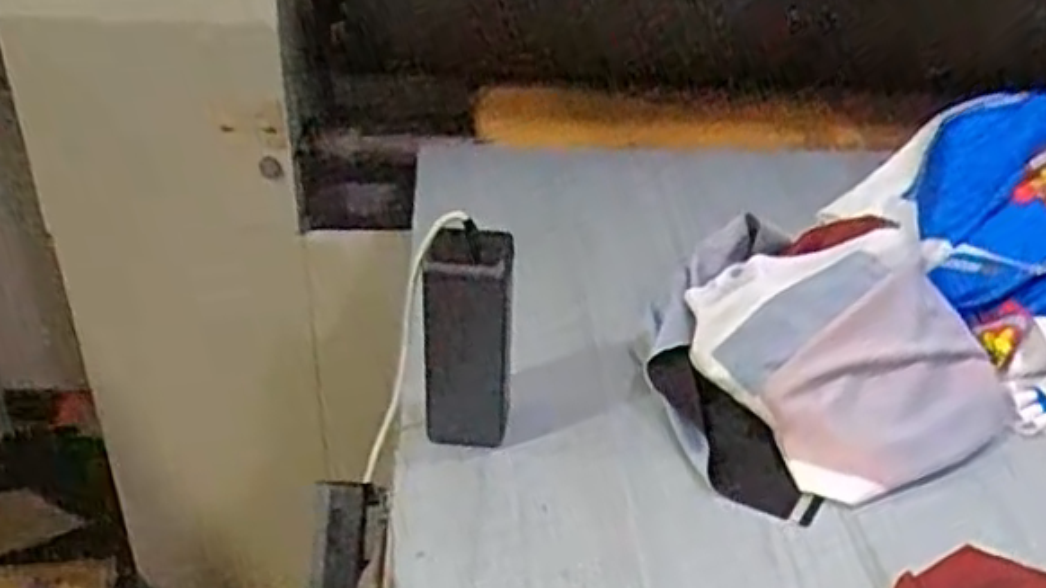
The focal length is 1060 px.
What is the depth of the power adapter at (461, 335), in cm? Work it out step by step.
Endpoints: (467, 222), (467, 447)
Actual size: about 13.7 cm
Apparent size = 447 - 222 = 225 px
Distance = focal length * actual size / apparent size = 1060 * 13.7 / 225 = 64.5 cm
